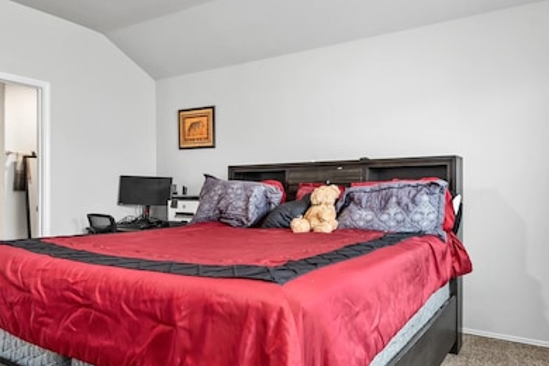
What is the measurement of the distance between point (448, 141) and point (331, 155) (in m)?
1.00

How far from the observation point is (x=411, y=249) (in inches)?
78.7

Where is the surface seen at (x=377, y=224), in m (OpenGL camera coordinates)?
(0.66, -0.26, -2.64)

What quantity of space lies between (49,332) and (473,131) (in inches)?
114

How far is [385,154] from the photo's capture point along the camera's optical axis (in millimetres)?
3450

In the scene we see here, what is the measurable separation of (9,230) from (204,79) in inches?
116

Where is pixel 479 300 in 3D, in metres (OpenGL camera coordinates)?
(1.52, -0.87, -3.03)

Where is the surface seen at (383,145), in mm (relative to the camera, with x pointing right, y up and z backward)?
(911, 308, -3465)

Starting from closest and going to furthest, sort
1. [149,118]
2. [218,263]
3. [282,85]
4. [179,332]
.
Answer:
[179,332] < [218,263] < [282,85] < [149,118]

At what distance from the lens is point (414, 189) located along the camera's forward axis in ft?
8.63

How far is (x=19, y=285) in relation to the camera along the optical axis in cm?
165

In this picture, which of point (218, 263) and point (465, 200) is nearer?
point (218, 263)

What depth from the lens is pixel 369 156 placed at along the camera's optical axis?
353 cm

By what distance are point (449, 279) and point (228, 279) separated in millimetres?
1777

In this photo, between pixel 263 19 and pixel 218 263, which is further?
pixel 263 19

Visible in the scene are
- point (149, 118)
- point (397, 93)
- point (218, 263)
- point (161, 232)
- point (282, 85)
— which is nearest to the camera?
point (218, 263)

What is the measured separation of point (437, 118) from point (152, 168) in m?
3.26

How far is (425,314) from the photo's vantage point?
2.13 metres

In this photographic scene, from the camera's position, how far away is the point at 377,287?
1500 mm

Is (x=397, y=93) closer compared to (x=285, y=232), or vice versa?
(x=285, y=232)

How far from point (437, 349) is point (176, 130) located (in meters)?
3.59

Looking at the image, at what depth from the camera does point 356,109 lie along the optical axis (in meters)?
3.61

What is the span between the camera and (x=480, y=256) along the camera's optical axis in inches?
119
